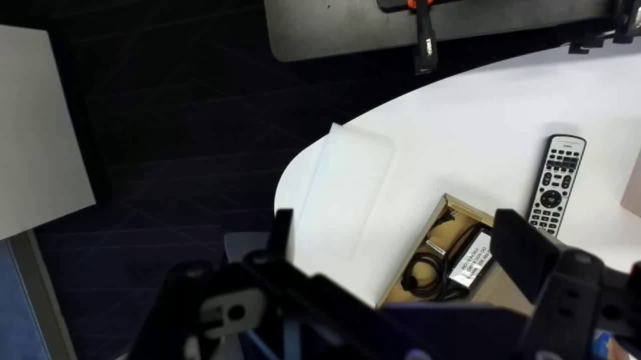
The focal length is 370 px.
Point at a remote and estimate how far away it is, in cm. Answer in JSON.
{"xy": [560, 173], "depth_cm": 56.2}
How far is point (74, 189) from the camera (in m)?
1.596
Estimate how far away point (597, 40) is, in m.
0.439
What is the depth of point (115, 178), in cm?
170.1
